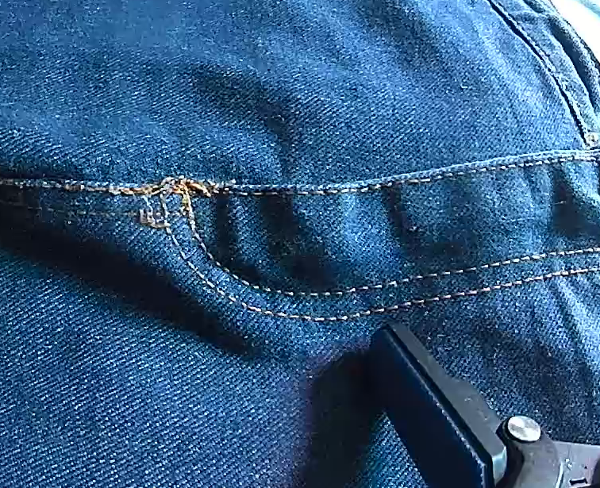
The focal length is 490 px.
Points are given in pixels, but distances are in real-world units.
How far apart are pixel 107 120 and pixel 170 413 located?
7.8 centimetres

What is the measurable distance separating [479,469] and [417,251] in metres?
0.068

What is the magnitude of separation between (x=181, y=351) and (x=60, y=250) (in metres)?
0.039

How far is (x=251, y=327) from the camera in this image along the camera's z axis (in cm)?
11.5

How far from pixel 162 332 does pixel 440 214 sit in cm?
8.1

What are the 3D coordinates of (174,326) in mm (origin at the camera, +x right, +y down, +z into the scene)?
(-29, 20, 111)

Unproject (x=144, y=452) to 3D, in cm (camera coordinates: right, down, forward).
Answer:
(-3.1, 4.6, 9.6)

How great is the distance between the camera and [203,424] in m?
0.103

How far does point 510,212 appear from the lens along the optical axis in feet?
0.466

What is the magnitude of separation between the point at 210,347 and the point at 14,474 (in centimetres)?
5.4

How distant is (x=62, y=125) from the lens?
115mm

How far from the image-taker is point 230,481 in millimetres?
98

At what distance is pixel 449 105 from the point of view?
154 mm

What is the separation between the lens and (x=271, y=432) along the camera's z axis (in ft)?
0.349

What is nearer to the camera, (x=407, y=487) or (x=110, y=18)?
(x=407, y=487)

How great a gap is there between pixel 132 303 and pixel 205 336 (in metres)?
0.019

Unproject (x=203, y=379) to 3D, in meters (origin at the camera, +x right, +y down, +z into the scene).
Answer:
(-0.021, 0.031, 0.108)

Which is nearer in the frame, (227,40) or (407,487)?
(407,487)

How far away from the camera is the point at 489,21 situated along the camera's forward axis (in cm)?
19.4

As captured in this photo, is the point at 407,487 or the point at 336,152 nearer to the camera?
the point at 407,487

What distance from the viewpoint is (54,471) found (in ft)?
0.287
